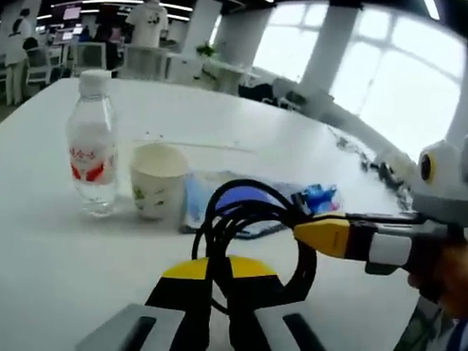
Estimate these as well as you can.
If a curtain were drawn across the photo starting from the right edge, would the paper cup be hidden before the centre is?
=> No
Where would you grab the paper cup, its left or right side, to pull it out toward the nearest side edge of the image?
=> Left
Which half of the photo could be discarded by mistake without losing the plastic bottle at column 91, row 125, left or right?
=> Right
Relative to the plastic bottle at column 91, row 125, is steering to the right a move toward or away from it?
=> Away from
